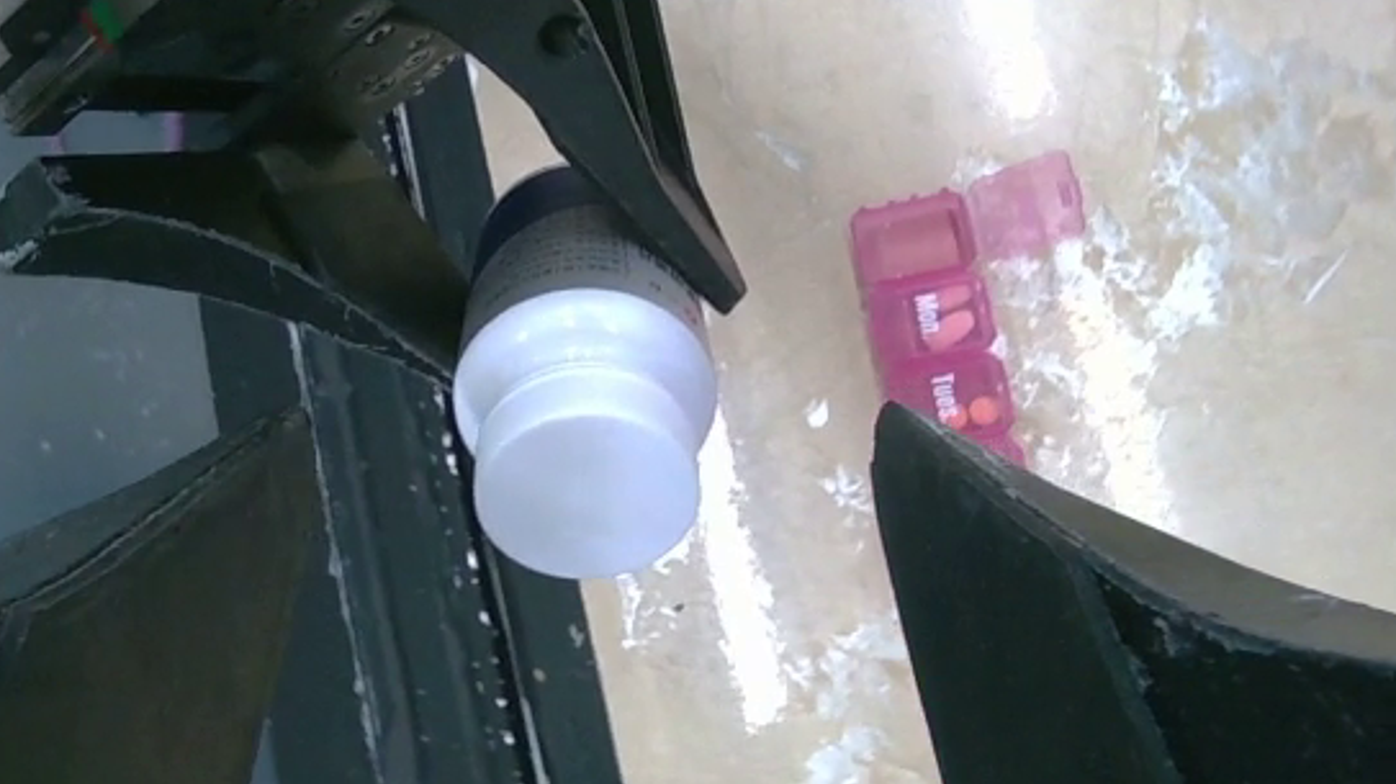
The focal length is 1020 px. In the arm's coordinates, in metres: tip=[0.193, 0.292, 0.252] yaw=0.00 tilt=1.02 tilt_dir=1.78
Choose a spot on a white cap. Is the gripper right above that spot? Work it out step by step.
White cap: at (590, 476)
Where the gripper would land: (626, 426)
Offset right in the image ≈ -0.008 m
Offset up in the image ≈ -0.009 m
Image right, in the arm's axes = (cos(yaw), sin(yaw)) = (cos(0.00), sin(0.00)) = (1.000, 0.000)
Image up, in the arm's axes = (-sin(yaw), cos(yaw)) = (0.000, 1.000)
Move = offset right * image right + offset up * image up = -0.008 * (1.000, 0.000) + (-0.009) * (0.000, 1.000) = (-0.008, -0.009) m
Target = tip + move = (0.193, 0.292) + (-0.008, -0.009) = (0.185, 0.283) m
Length of the move = sqrt((-0.008)^2 + (-0.009)^2) = 0.012 m
Lined up (within 0.02 m)? 0.012 < 0.02, so yes
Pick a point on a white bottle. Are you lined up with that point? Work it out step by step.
White bottle: at (584, 379)
Where the gripper would land: (626, 426)
Offset right in the image ≈ -0.008 m
Offset up in the image ≈ 0.007 m
Image right, in the arm's axes = (cos(yaw), sin(yaw)) = (cos(0.00), sin(0.00)) = (1.000, 0.000)
Image up, in the arm's axes = (-sin(yaw), cos(yaw)) = (0.000, 1.000)
Move = offset right * image right + offset up * image up = -0.008 * (1.000, 0.000) + 0.007 * (0.000, 1.000) = (-0.008, 0.007) m
Target = tip + move = (0.193, 0.292) + (-0.008, 0.007) = (0.185, 0.299) m
Length of the move = sqrt((-0.008)^2 + 0.007^2) = 0.011 m
Lined up (within 0.02 m)? 0.011 < 0.02, so yes
